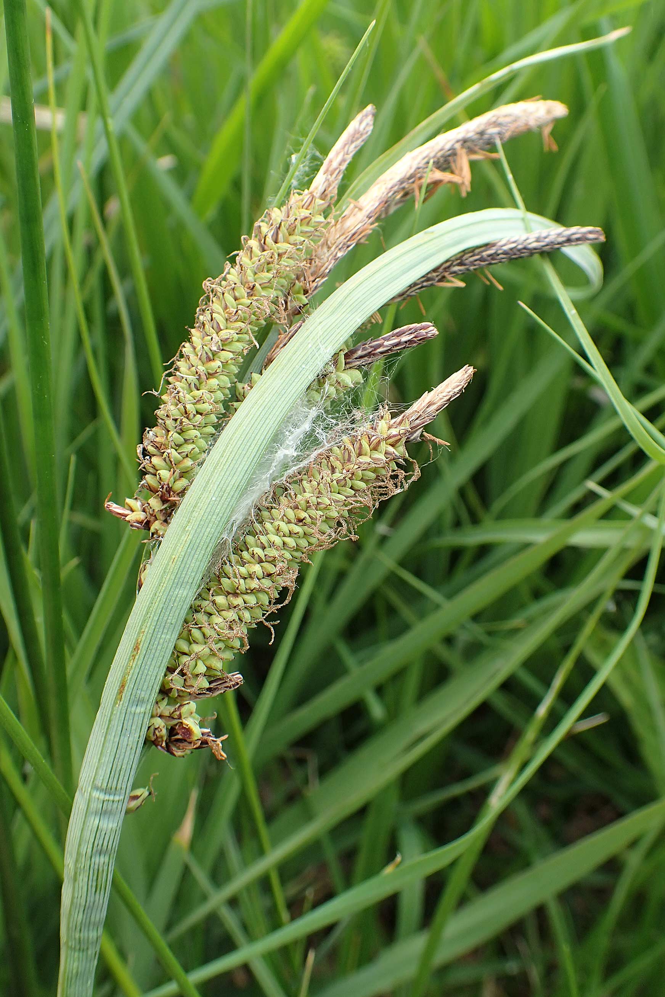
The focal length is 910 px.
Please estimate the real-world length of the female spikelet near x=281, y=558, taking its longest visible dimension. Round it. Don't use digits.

five centimetres

